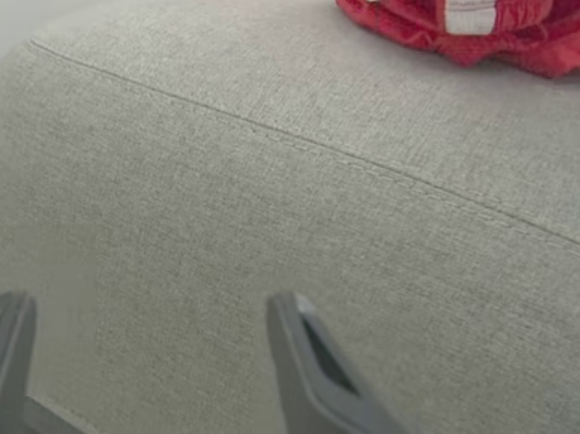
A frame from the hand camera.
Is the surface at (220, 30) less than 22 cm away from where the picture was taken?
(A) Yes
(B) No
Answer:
(B) No
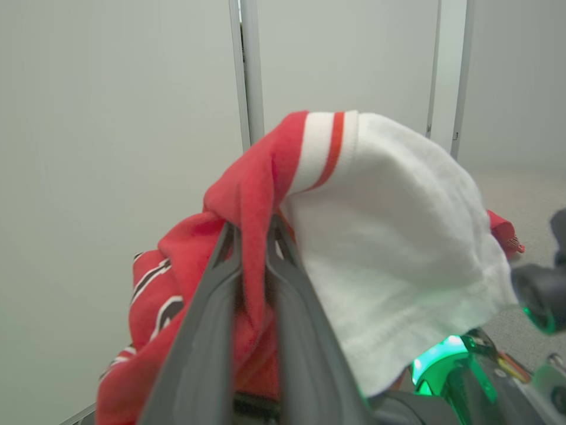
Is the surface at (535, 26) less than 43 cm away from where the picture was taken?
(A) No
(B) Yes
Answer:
(A) No
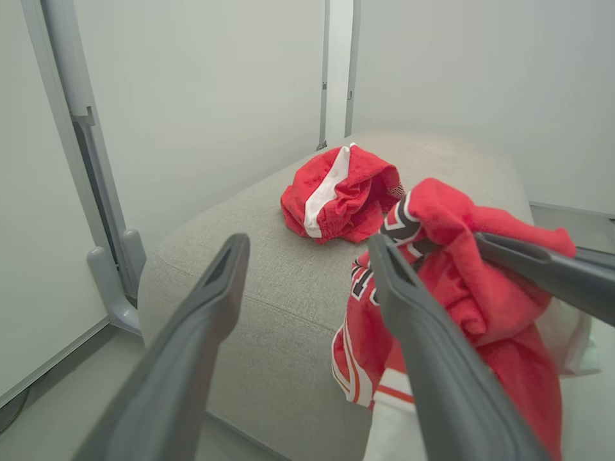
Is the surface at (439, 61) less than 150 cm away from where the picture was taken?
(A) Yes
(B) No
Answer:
(A) Yes
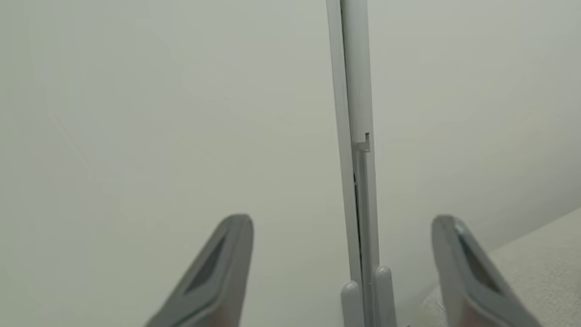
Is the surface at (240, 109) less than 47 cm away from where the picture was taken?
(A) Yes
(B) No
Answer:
(B) No
